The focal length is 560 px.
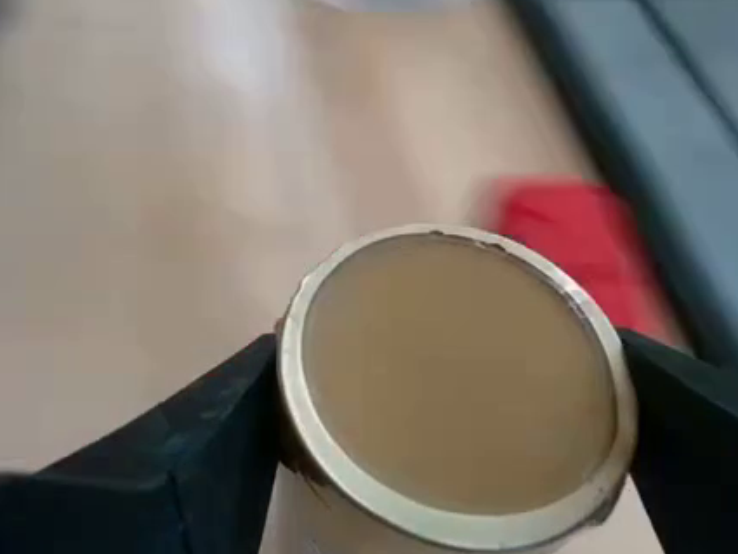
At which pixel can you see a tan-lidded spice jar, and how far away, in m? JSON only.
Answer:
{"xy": [452, 382], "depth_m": 0.086}

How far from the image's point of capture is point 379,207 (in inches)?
11.02

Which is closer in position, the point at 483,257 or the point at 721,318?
the point at 483,257

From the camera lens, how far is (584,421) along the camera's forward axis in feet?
0.273

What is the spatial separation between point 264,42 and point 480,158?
0.141 meters

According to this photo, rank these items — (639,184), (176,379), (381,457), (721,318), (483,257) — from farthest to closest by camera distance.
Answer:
(639,184) > (721,318) > (176,379) > (483,257) > (381,457)

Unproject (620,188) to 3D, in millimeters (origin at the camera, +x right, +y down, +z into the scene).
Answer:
(135, -47, 297)

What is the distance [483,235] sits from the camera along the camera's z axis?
103mm

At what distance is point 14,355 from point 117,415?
49mm

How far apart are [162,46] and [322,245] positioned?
6.03 inches

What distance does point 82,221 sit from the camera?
10.07 inches

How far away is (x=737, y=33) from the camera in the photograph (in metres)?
1.836

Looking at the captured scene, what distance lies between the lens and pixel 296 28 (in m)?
0.333

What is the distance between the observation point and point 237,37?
0.323 m

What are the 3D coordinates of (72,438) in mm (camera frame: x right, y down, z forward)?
(-110, 60, 213)

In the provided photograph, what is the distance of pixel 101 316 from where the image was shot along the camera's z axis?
0.775 feet
